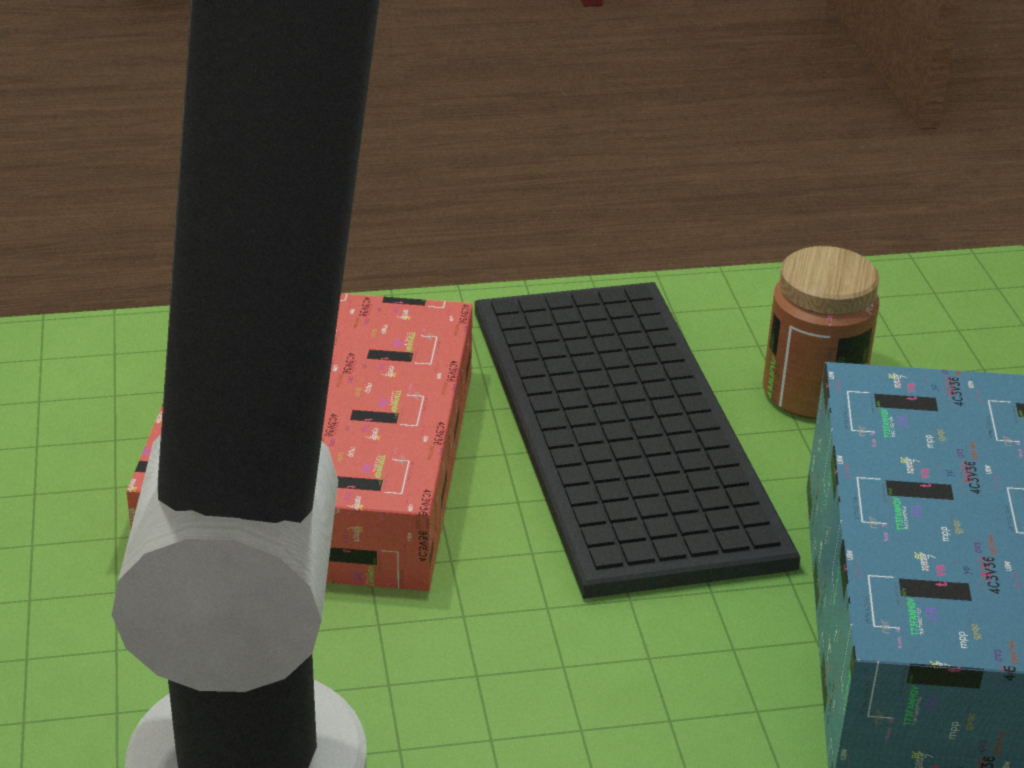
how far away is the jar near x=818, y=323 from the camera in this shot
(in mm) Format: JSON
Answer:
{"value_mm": 1187}
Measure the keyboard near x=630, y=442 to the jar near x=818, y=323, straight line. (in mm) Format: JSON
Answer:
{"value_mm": 139}
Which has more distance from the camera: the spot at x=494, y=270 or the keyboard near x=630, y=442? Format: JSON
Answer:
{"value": "spot at x=494, y=270"}
